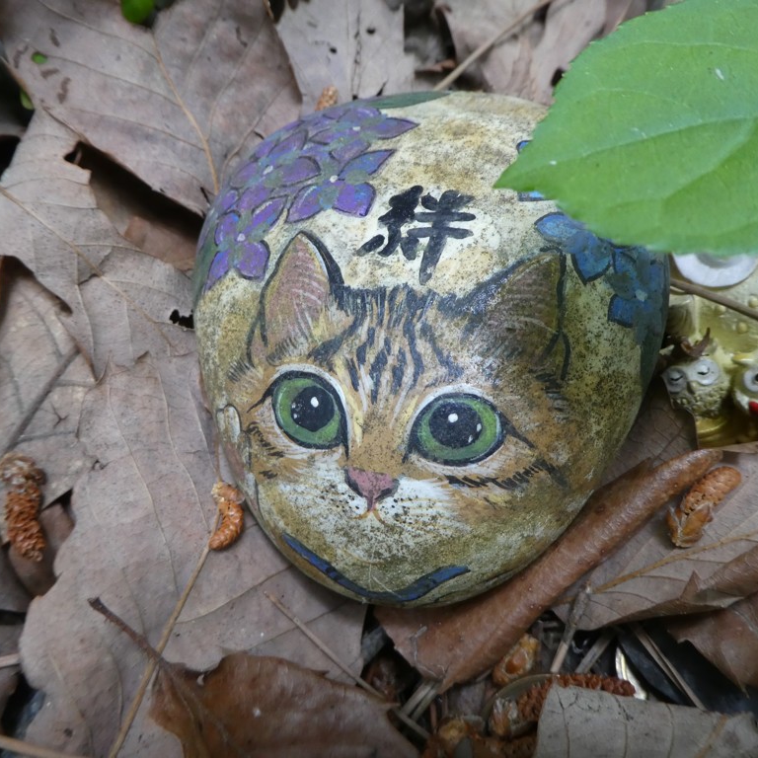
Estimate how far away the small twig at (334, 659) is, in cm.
16.8
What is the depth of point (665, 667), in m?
0.173
